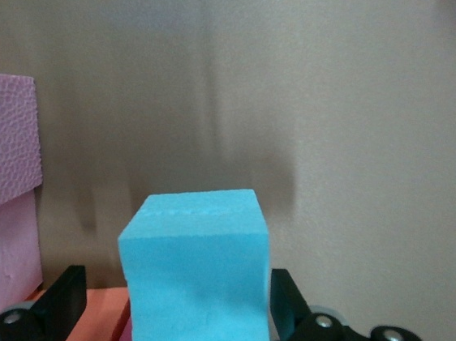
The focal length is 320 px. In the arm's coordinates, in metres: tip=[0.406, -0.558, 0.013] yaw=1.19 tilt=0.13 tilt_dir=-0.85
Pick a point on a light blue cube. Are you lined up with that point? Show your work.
Light blue cube: at (196, 269)
Spot straight below the gripper: (179, 284)
Error right in the image ≈ 0.013 m
Error up in the image ≈ 0.030 m
Image right, in the arm's axes = (cos(yaw), sin(yaw)) = (cos(1.19), sin(1.19)) = (0.372, 0.928)
Image up, in the arm's axes = (-sin(yaw), cos(yaw)) = (-0.928, 0.372)
Move = error right * image right + error up * image up = 0.013 * (0.372, 0.928) + 0.030 * (-0.928, 0.372) = (-0.023, 0.023) m
Goal = tip + move = (0.406, -0.558) + (-0.023, 0.023) = (0.383, -0.535) m
Length of the move = sqrt((-0.023)^2 + 0.023^2) = 0.033 m
Lined up (within 0.02 m)? 0.033 >= 0.02, so no
